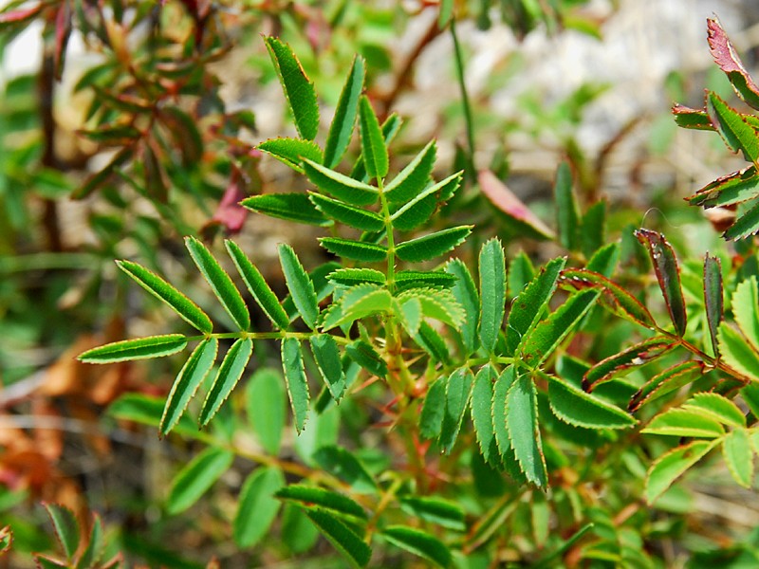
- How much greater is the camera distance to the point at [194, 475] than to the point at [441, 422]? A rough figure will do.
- 7 cm
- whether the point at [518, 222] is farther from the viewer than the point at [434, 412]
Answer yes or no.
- yes
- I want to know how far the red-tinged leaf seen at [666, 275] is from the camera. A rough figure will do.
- 20 cm
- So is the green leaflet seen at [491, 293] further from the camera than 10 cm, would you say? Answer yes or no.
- yes
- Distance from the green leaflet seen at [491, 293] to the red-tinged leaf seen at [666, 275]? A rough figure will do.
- 3 cm
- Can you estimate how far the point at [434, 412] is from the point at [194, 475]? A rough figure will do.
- 8 cm
